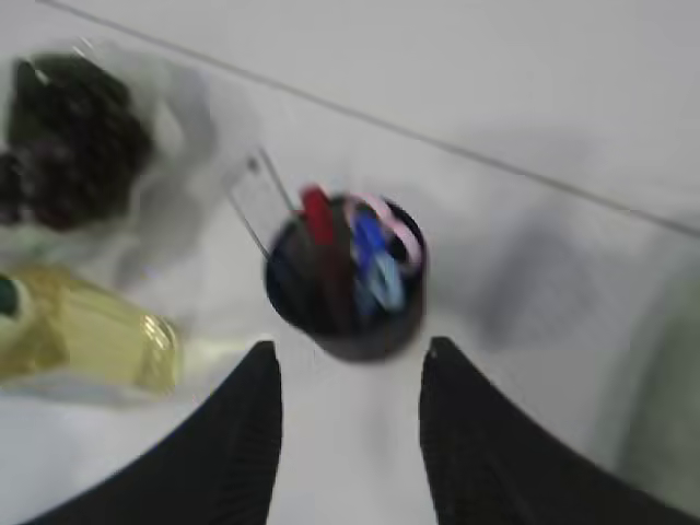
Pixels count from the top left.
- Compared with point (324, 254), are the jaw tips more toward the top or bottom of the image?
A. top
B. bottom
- B
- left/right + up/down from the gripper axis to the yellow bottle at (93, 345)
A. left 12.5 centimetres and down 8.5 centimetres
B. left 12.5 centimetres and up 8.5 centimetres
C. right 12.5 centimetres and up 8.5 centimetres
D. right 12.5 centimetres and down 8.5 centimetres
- A
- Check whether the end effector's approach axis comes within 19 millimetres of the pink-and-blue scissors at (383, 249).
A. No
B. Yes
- A
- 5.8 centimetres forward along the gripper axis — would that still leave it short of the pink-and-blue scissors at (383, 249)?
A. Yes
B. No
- A
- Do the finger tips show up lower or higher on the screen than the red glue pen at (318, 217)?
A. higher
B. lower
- B
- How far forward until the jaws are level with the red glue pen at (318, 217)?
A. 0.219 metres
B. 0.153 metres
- B
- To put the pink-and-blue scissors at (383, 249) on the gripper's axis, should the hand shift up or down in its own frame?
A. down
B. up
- A
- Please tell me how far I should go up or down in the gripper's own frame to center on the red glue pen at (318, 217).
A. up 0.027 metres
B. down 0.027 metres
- B
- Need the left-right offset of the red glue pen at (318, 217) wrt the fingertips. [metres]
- Left 0.012 metres.
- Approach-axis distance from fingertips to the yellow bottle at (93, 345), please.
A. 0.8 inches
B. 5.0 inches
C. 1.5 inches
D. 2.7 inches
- B
